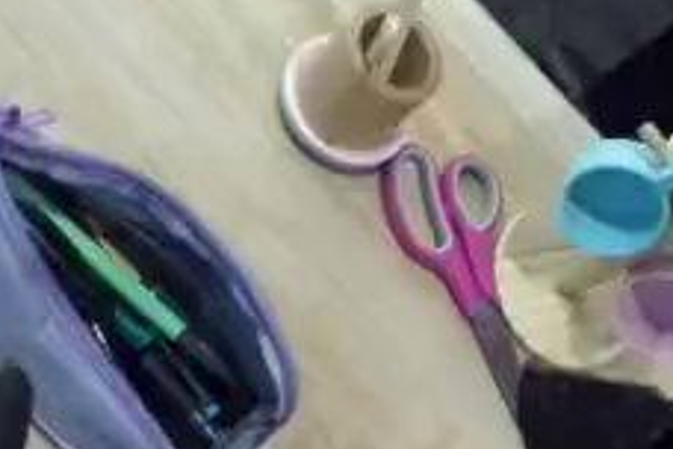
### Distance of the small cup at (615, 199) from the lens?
approx. 55.2 centimeters

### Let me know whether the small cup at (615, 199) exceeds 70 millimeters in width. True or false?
false

